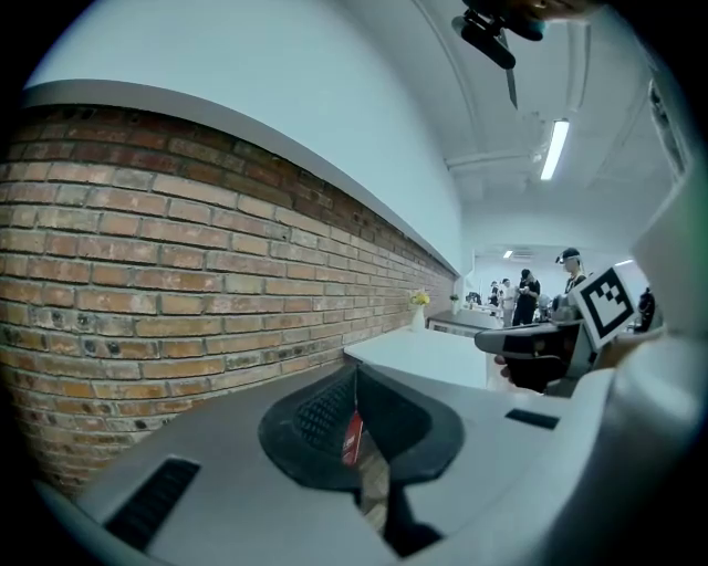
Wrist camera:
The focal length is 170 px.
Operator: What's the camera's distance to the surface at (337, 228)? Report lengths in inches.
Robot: 27.6 in
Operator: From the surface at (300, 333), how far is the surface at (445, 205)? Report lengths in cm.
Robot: 203.7 cm
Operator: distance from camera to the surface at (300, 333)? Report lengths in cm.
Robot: 59.4 cm
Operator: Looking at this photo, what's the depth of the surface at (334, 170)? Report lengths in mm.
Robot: 502 mm
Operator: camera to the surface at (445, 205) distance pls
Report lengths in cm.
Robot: 172.2 cm
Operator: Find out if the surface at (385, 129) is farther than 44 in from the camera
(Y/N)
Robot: N
